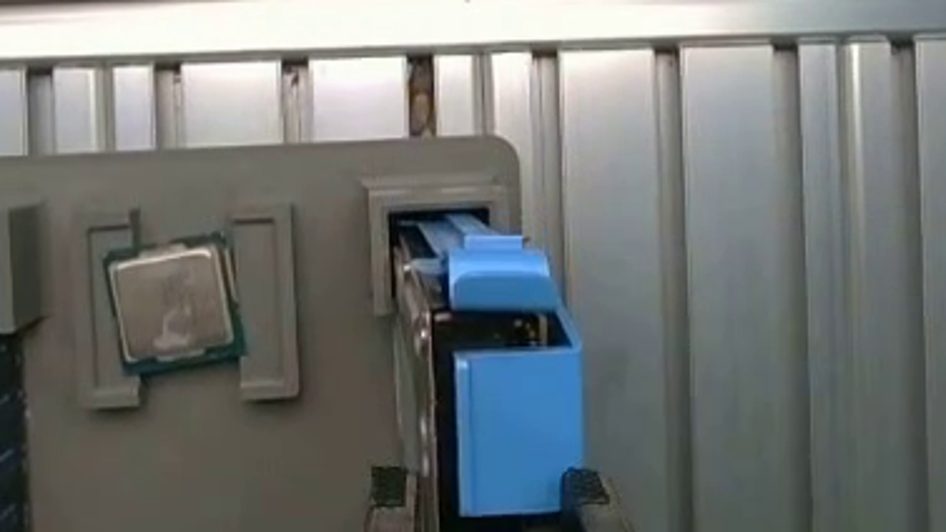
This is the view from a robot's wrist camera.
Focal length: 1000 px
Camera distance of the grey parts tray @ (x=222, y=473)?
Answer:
30.7 centimeters.
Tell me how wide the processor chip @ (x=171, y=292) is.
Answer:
3.5 centimeters.
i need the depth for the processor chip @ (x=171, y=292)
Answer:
29.4 centimeters.
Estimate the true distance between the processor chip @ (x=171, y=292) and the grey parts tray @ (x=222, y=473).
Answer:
6.1 centimeters.
